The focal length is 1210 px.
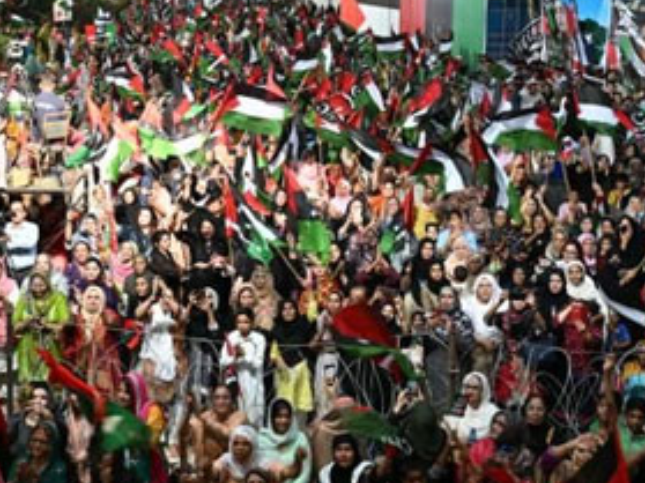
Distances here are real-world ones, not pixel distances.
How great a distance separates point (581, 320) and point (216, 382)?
2.61 m

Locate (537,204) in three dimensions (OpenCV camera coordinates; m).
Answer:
(1.99, -0.34, 11.70)

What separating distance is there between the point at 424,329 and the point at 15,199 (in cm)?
401

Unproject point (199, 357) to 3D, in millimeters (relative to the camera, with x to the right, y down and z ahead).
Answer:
(-832, 786, 8161)

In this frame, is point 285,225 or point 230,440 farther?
point 285,225

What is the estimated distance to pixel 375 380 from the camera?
26.1 ft

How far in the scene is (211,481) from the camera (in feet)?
20.7

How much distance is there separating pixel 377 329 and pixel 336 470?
1.47 m

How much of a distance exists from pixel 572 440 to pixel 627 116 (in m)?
8.17

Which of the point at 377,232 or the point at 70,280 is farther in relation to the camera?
the point at 377,232

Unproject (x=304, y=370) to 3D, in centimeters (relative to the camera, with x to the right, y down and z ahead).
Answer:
(-13, 86, 803)

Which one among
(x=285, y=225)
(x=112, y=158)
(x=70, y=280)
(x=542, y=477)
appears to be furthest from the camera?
(x=112, y=158)

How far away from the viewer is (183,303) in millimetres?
9168

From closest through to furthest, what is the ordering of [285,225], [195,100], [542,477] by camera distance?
1. [542,477]
2. [285,225]
3. [195,100]

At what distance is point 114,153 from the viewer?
13691 millimetres

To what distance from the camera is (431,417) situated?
646 cm

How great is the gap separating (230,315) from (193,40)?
2044 centimetres

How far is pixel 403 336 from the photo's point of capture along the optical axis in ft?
27.3

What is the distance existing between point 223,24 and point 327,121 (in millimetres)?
21155

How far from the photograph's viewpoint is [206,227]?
411 inches

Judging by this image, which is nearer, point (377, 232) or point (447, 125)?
point (377, 232)

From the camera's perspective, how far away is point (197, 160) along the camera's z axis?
1372cm

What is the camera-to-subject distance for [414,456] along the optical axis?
254 inches
